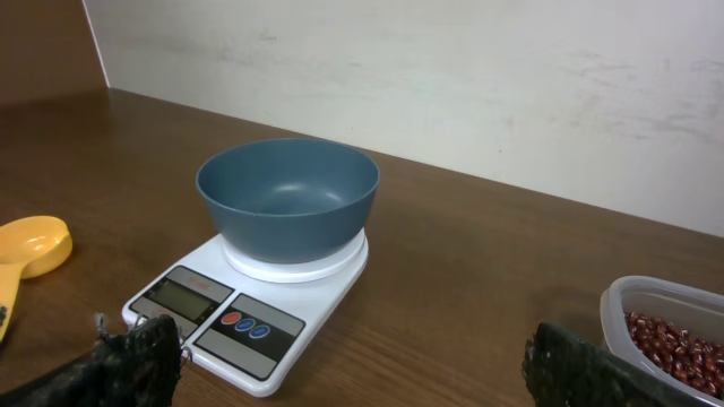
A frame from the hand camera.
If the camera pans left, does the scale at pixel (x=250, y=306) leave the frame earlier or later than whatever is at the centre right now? later
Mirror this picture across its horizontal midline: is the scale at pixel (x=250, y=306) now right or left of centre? left
